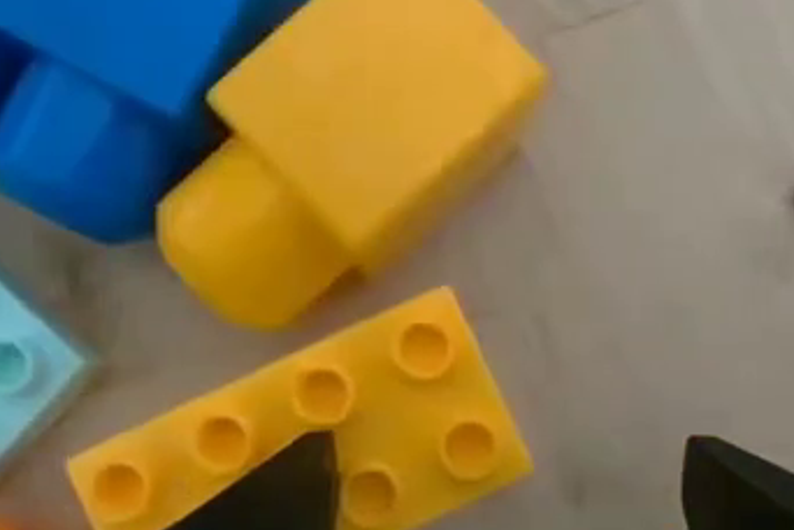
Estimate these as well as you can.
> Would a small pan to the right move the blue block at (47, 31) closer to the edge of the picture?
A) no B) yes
B
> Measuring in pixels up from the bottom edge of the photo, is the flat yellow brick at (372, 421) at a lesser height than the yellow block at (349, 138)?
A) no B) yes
B
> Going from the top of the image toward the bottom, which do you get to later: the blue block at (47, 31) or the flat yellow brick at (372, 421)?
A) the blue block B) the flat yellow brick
B
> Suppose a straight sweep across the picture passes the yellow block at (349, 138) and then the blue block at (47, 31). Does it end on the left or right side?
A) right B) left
B
